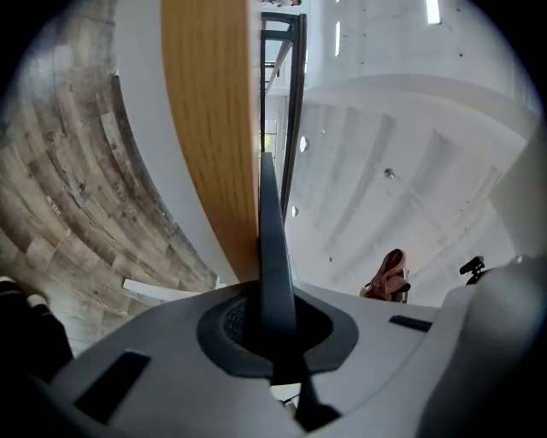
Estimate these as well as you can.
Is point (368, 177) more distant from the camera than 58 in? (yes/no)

Yes

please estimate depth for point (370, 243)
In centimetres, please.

Point (370, 243) sits about 307.7 cm away.

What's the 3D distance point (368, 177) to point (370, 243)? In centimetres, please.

The distance is about 184.0 cm.

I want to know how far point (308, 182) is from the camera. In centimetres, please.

Estimated at 672.8 cm.

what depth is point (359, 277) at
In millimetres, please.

The camera is 3393 mm from point (359, 277).

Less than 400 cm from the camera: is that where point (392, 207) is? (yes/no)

Yes

